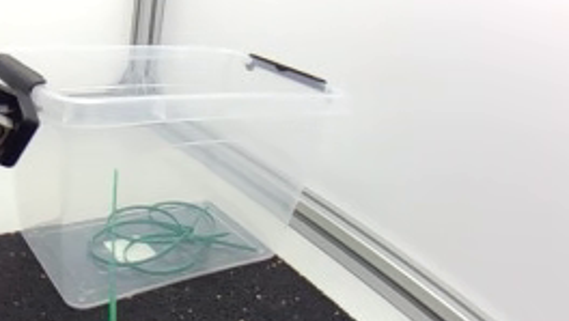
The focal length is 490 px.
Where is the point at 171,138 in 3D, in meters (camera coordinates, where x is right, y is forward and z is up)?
(-0.079, 0.337, 0.015)

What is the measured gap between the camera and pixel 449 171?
1.660 ft

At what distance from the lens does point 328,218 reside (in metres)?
0.58

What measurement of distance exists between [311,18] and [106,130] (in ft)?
1.29

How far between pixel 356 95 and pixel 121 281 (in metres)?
0.35

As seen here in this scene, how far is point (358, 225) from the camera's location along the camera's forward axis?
58.0 centimetres

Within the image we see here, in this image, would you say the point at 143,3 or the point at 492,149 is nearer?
the point at 492,149

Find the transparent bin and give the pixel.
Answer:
(171, 95)

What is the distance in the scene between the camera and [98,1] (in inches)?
30.65

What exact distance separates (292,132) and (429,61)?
19.1 centimetres

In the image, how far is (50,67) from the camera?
40.6 cm

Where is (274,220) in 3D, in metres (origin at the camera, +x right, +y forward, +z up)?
(-0.009, 0.473, -0.058)

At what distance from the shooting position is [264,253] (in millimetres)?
488

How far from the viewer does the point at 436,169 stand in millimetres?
516

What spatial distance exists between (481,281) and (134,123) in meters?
0.39

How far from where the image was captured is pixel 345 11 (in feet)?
1.90

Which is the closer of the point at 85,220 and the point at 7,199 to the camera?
the point at 85,220

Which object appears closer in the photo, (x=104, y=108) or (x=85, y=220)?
(x=104, y=108)
